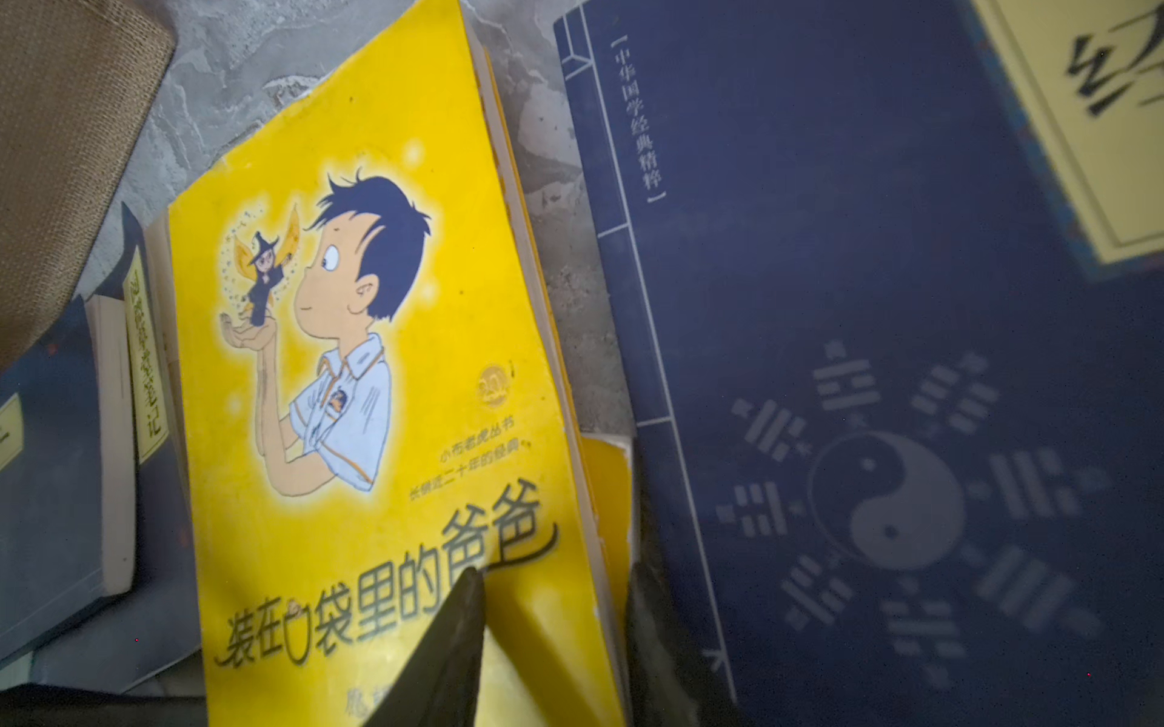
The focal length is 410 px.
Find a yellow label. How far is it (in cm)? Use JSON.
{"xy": [151, 428], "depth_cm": 17.7}
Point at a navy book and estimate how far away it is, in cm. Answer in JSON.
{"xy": [895, 380], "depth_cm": 8.2}
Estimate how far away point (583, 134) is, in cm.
11.8
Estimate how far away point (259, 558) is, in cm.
12.5
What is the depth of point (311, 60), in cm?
18.3
